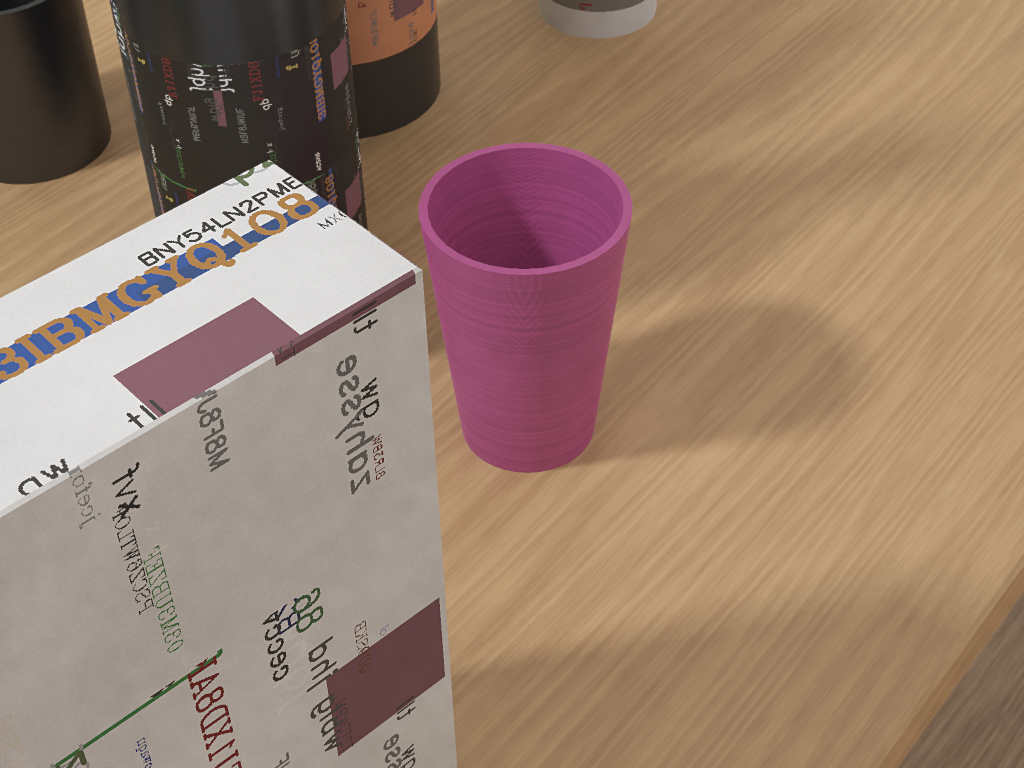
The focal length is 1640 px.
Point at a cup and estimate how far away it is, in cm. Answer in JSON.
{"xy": [526, 318], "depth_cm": 53.9}
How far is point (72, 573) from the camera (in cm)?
32.8
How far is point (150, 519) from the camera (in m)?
0.336
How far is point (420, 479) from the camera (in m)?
0.397
